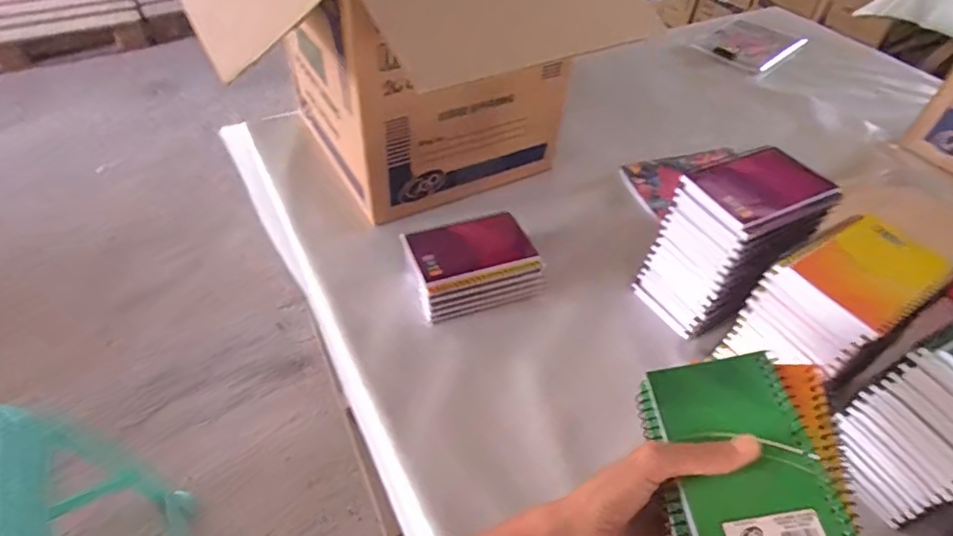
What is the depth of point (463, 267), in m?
0.588
